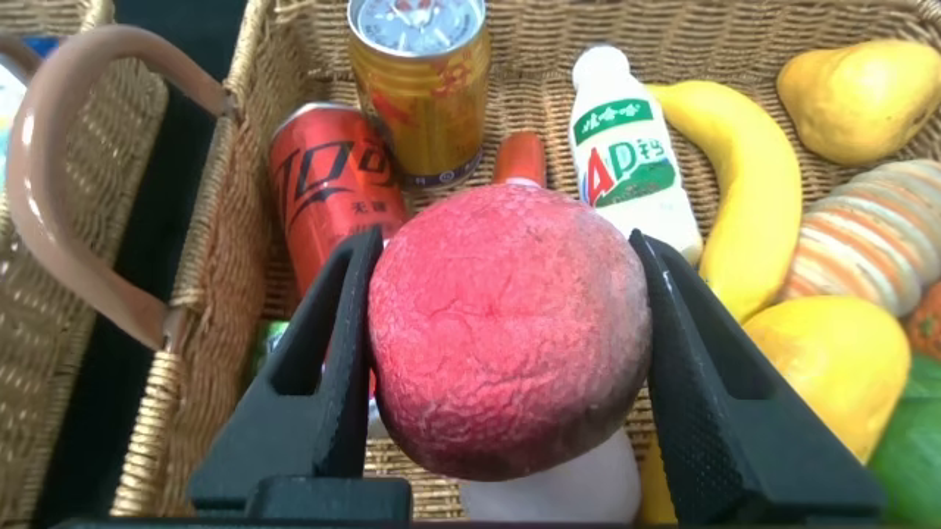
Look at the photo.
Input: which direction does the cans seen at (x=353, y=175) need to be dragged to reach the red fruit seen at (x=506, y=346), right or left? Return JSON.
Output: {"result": "right"}
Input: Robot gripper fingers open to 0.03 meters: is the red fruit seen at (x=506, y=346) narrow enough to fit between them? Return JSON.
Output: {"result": false}
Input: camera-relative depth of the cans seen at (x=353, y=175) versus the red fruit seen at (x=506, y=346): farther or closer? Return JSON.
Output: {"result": "farther"}
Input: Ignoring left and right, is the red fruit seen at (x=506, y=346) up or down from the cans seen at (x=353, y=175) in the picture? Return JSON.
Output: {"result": "down"}
